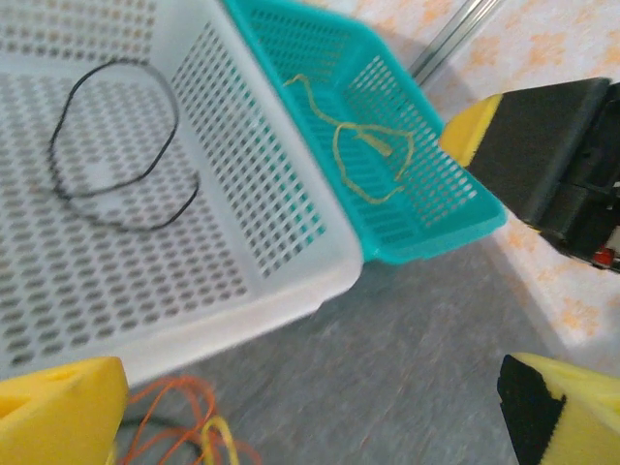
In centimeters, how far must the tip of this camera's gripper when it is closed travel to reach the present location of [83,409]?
5.0

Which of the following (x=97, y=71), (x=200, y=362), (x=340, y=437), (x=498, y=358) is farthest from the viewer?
(x=498, y=358)

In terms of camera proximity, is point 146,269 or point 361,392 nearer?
point 146,269

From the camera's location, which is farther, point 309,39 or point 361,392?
point 309,39

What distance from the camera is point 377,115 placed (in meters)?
0.557

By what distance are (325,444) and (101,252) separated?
0.234m

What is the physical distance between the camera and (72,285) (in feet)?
0.875

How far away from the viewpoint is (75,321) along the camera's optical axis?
0.256 metres

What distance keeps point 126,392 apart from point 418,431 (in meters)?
0.338

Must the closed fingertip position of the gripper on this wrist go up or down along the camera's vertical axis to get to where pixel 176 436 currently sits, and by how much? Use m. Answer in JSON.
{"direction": "down", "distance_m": 0.104}

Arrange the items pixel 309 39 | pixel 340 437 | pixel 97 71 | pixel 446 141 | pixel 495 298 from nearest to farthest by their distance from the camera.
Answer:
pixel 446 141 → pixel 340 437 → pixel 97 71 → pixel 309 39 → pixel 495 298

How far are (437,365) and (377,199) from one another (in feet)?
0.726

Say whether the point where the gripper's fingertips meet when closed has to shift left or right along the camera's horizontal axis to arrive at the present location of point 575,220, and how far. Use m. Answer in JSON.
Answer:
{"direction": "right", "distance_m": 0.115}

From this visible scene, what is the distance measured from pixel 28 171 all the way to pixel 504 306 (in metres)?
0.579

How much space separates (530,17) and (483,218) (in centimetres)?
34.3

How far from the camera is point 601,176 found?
14.5cm

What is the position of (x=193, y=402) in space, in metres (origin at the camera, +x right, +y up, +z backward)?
(-0.081, -0.123, -0.275)

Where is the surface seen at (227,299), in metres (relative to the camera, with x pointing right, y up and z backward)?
(-0.066, -0.056, -0.323)

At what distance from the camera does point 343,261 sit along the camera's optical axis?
0.916 feet

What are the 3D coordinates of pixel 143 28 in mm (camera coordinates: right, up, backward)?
(-161, 204, -377)

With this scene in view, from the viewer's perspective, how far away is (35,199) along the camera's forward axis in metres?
0.285

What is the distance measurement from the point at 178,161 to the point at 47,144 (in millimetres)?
108

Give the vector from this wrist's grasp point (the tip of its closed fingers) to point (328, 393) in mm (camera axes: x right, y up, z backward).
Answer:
(20, -106, -240)

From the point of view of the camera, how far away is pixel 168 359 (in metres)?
0.179

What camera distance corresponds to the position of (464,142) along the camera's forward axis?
173mm

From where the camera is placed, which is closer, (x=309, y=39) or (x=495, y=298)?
(x=309, y=39)

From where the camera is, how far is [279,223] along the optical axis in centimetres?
32.7
